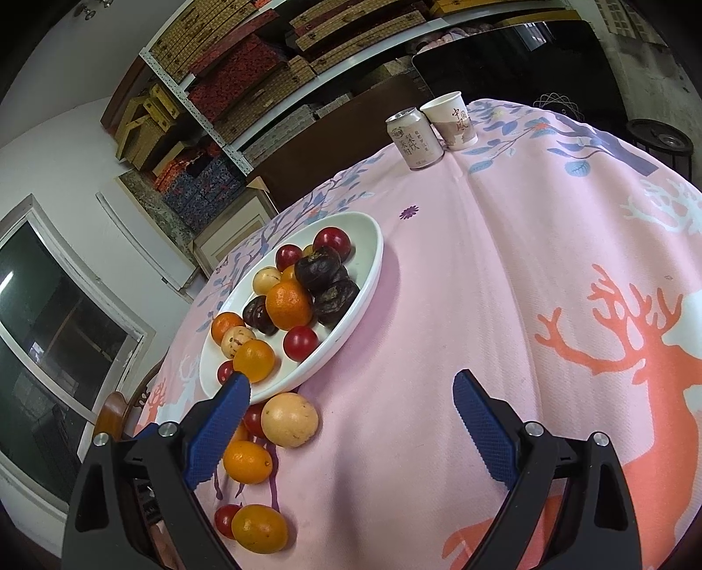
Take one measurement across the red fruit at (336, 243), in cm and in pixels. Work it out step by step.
Actual size ≈ 4.0 cm
Edge pixels: (316, 234), (350, 250)
Size in the image = √((350 - 316)² + (250 - 234)²) = 38 px
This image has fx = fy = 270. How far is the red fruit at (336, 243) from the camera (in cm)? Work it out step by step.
Distance = focal length × actual size / size in the image = 270 × 4.0 / 38 = 28.4 cm
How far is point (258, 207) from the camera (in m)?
1.20
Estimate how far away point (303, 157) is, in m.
1.07
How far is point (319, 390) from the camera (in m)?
0.20
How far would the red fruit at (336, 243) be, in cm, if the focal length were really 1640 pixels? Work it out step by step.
Distance = focal length × actual size / size in the image = 1640 × 4.0 / 38 = 172.6 cm
